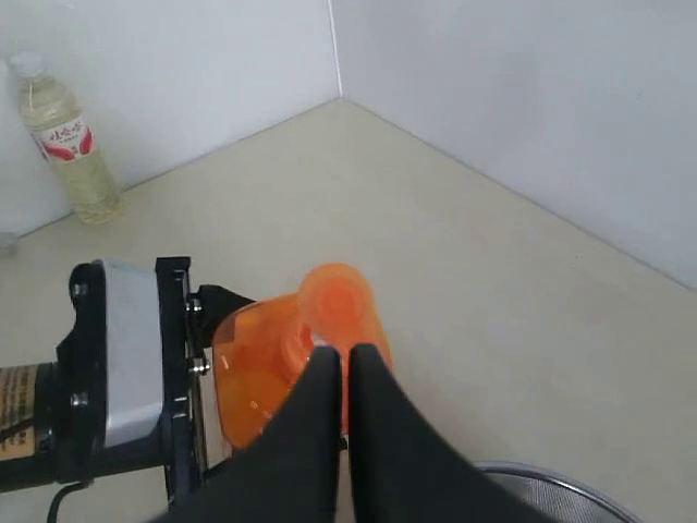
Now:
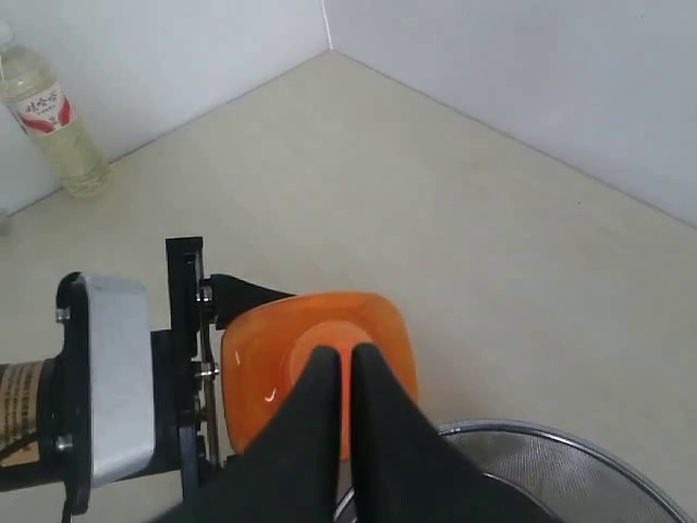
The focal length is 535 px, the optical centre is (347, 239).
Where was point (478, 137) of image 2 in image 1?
[480, 189]
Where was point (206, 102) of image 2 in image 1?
[219, 140]
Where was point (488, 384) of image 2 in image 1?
[489, 428]
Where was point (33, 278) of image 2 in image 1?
[40, 301]
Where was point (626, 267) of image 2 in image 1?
[621, 321]
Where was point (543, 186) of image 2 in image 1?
[543, 239]
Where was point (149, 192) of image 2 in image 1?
[159, 222]
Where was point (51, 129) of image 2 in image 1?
[71, 157]
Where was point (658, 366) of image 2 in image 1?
[652, 419]
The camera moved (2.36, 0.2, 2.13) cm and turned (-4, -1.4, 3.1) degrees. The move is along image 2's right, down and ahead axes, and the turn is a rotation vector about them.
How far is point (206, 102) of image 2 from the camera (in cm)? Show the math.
In image 1: (219, 140)
Lens distortion: small
With the camera's turn undone = (219, 140) rotated by (4, 1.4, -3.1) degrees = (225, 108)
Disparity in x = 225 - 206 = 19 px
Pixels from centre = 225 - 347 = -122 px
Depth = (focal length * move right - pixels from centre * move ahead) / disparity = (535 * 2.36 - (-122) * 2.13) / 19 = (1262.6 - (-259.86)) / 19 = 1522.46 / 19 = 80.1 cm
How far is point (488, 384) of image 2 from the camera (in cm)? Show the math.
In image 1: (489, 428)
Lens distortion: small
With the camera's turn undone = (489, 428) rotated by (4, 1.4, -3.1) degrees = (509, 380)
Disparity in x = 509 - 488 = 21 px
Pixels from centre = 509 - 347 = 162 px
Depth = (focal length * move right - pixels from centre * move ahead) / disparity = (535 * 2.36 - 162 * 2.13) / 21 = (1262.6 - 345.06) / 21 = 917.54 / 21 = 43.7 cm
